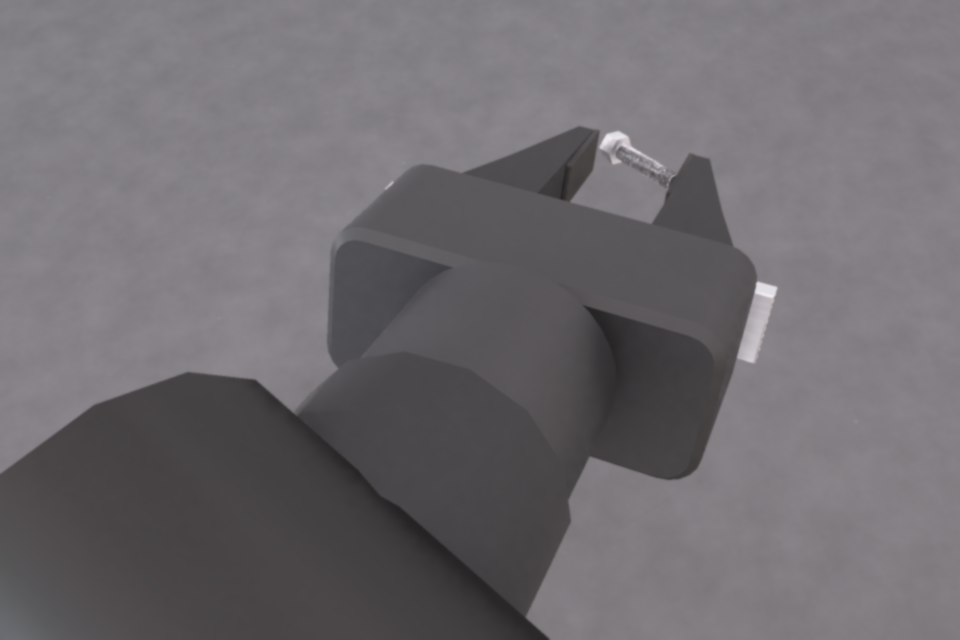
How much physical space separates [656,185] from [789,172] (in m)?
0.209

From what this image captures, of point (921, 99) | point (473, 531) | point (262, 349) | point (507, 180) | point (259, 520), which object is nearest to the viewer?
point (259, 520)

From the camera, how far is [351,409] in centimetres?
22.6

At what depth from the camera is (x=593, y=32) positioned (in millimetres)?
2072

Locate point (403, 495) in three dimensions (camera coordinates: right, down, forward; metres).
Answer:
(-0.013, 0.031, 0.208)

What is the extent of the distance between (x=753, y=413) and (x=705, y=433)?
1315mm

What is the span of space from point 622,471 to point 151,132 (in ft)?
3.241

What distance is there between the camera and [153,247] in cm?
179.7

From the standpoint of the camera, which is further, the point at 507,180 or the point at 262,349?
the point at 262,349

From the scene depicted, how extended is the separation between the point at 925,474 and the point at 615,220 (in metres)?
1.313

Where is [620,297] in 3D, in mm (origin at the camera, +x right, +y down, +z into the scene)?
(34, -5, 283)

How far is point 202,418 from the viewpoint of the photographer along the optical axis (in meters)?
0.199

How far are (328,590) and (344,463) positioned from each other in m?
0.038

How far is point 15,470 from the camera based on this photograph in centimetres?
18.7

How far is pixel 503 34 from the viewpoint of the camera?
6.819 feet

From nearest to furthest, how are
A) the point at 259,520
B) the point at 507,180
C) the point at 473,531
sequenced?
the point at 259,520 → the point at 473,531 → the point at 507,180

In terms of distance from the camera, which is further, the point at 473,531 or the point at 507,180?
the point at 507,180

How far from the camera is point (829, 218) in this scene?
1.776 metres

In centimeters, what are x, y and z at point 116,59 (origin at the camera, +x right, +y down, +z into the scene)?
(-63.9, -45.8, 208.0)

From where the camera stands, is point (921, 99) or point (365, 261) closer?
point (365, 261)

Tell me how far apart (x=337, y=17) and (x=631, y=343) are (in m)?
1.947

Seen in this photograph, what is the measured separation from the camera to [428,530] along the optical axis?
8.07 inches

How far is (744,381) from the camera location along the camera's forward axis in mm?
1598
